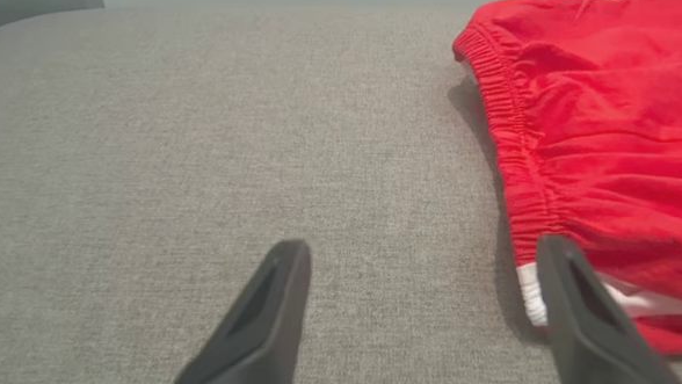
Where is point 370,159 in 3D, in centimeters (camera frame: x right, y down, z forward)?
(1.5, -1.5, 27.5)

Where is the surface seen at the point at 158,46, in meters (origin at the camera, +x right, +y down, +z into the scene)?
(-0.120, -0.097, 0.407)

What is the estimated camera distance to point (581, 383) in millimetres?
75

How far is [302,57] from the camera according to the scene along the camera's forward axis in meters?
0.38

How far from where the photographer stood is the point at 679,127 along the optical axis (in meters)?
0.26

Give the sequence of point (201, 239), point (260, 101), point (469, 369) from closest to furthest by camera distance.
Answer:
point (469, 369) → point (201, 239) → point (260, 101)

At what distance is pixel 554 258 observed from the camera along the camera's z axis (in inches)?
3.62

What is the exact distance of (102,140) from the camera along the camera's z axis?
309mm

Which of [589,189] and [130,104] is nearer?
[589,189]

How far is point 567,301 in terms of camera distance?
0.08 meters

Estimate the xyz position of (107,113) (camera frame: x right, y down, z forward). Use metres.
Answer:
(-0.125, -0.042, 0.331)

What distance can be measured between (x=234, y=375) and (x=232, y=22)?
399mm

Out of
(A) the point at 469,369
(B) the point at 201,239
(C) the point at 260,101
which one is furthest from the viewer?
(C) the point at 260,101

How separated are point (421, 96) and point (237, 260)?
0.15 m

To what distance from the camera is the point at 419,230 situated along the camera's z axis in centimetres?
23.5

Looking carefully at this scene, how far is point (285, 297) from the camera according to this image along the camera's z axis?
0.09m

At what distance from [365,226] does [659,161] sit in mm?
128

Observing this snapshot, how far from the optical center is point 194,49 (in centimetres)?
40.0

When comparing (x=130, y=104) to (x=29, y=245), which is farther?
(x=130, y=104)

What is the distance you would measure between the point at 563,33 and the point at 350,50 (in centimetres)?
13.7

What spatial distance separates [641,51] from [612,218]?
188 millimetres

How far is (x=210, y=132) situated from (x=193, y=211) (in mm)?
63

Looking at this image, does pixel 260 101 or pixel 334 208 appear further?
pixel 260 101
